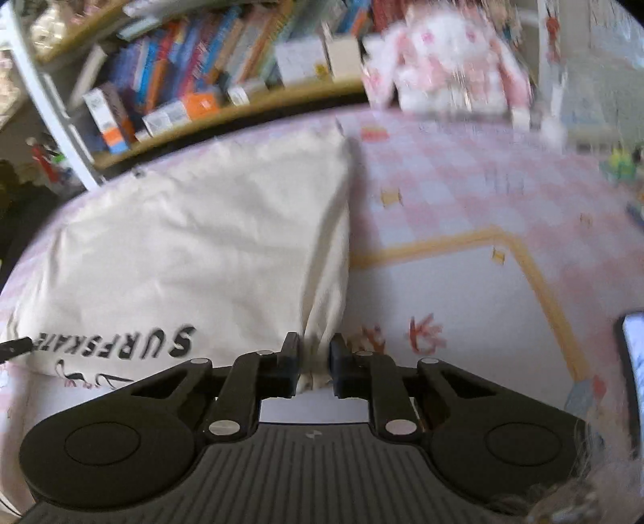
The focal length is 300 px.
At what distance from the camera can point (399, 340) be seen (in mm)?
177

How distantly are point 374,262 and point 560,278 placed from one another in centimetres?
15.1

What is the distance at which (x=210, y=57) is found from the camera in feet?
1.379

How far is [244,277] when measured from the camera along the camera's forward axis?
224 millimetres

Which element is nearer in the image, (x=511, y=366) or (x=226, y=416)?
(x=226, y=416)

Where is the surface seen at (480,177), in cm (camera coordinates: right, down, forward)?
(17.1, -9.2, 26.0)

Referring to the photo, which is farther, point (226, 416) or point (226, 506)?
point (226, 416)

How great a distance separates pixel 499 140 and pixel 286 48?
362mm

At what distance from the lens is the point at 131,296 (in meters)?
0.250

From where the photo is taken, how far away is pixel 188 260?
0.250 m

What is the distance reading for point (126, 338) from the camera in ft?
0.711

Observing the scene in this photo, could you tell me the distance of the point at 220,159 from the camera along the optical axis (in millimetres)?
353

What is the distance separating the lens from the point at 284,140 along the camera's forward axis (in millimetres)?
348

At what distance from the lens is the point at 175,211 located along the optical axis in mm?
313

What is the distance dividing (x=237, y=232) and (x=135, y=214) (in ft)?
0.631

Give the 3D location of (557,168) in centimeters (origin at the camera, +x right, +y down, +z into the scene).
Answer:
(28.6, -11.6, 24.7)

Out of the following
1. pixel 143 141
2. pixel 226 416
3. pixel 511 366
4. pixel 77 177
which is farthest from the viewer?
pixel 77 177

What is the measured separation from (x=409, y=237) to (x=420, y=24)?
0.310 metres

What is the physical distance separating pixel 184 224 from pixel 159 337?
0.132 meters

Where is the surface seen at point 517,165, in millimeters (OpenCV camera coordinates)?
(229, -114, 262)

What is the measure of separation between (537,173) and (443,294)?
0.680 ft

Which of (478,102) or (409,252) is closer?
(409,252)

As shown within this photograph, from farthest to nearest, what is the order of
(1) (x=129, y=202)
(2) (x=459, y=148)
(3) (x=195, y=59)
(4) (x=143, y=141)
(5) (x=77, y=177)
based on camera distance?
(5) (x=77, y=177) > (4) (x=143, y=141) > (3) (x=195, y=59) > (1) (x=129, y=202) > (2) (x=459, y=148)
